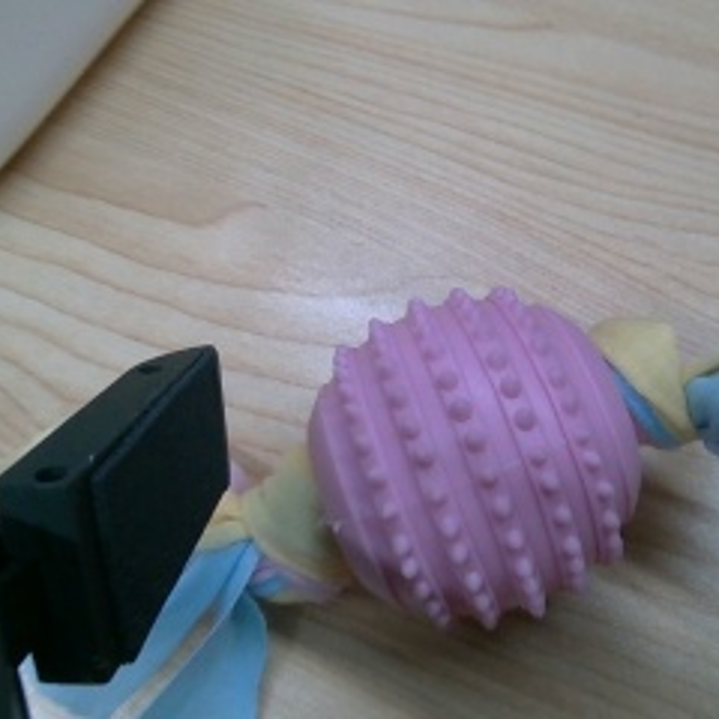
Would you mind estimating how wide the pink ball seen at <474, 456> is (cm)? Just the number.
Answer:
4.8
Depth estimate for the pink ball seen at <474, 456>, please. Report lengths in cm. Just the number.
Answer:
8.9
